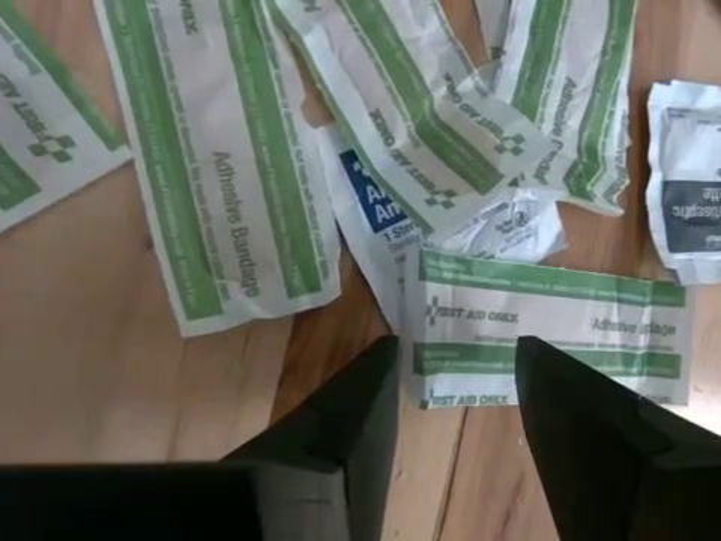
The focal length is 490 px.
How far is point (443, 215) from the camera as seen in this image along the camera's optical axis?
10.5 cm

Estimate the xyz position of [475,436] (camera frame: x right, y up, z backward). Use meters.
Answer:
(0.028, -0.040, -0.116)

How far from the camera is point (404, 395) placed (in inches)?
4.35

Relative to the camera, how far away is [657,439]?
2.27 inches

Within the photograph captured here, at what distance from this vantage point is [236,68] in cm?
9.6

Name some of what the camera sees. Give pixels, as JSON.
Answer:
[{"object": "green-white strip", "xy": [552, 331]}]

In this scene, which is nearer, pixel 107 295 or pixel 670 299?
pixel 107 295

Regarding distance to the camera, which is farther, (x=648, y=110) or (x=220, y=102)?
(x=648, y=110)

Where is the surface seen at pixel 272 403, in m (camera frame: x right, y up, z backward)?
(-0.018, -0.027, -0.103)

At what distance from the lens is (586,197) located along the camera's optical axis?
115 mm

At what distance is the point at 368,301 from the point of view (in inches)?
4.20

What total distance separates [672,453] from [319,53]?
9.2 cm

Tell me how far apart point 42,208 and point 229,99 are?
37 millimetres

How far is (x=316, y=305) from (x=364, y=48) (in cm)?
5.4

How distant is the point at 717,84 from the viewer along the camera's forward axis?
0.414 ft

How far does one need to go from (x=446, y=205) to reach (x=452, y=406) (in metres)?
0.047

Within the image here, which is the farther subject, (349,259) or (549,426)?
(349,259)

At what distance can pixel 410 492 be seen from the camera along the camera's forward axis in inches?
4.42
